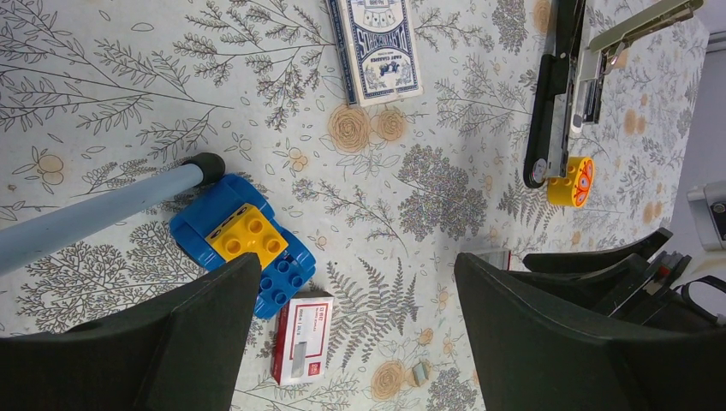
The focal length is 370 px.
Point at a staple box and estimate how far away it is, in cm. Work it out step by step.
Position in the image: (306, 314)
Edges: (277, 335), (328, 341)
Size in the image = √((328 − 277)² + (341 − 335)²) = 51 px
Actual size ≈ 4.0 cm
Distance from the camera = focal length × actual size ÷ size in the image = 370 × 4.0 ÷ 51 = 29.0 cm
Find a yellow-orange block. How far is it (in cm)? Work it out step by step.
Position in the image: (246, 235)
Edges: (226, 219), (268, 264)
Size in the image = √((268 − 226)² + (264 − 219)²) = 62 px
Actual size ≈ 3.4 cm
Distance from the camera = focal length × actual size ÷ size in the image = 370 × 3.4 ÷ 62 = 20.3 cm
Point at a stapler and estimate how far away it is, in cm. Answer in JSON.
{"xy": [575, 66], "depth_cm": 41.0}
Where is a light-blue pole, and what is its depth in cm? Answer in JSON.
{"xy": [36, 237], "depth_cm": 11.9}
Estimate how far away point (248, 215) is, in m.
0.204
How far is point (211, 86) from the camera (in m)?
0.238
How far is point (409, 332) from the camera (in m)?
0.359
